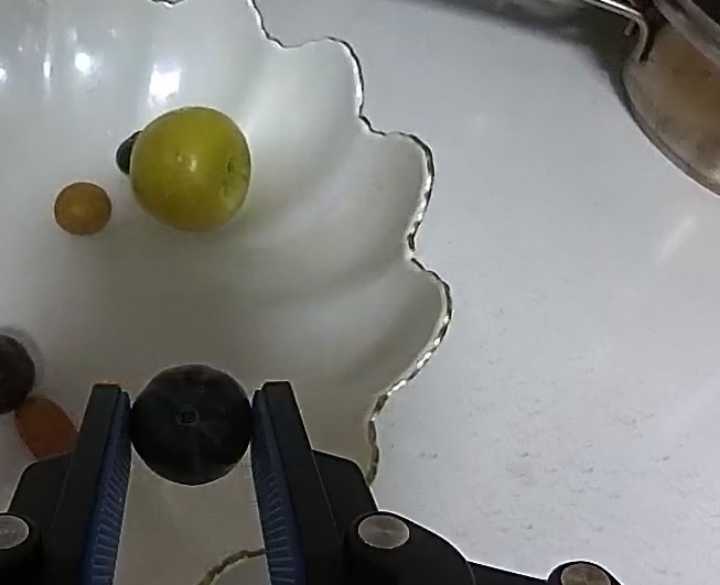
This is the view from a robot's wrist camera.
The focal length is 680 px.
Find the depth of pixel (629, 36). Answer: Relative to the camera, pixel (629, 36) sits at a depth of 382mm.
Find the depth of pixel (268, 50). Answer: Relative to the camera, pixel (268, 50) sits at a depth of 274mm.
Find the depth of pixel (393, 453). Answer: Relative to the camera, pixel (393, 453) sits at a depth of 246mm.
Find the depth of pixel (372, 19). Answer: Relative to the camera, pixel (372, 19) sits at a depth of 398mm.
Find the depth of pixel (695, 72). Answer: Relative to the camera, pixel (695, 72) sits at a depth of 326mm.
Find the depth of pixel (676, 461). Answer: Relative to the camera, pixel (676, 461) sits at a depth of 265mm.
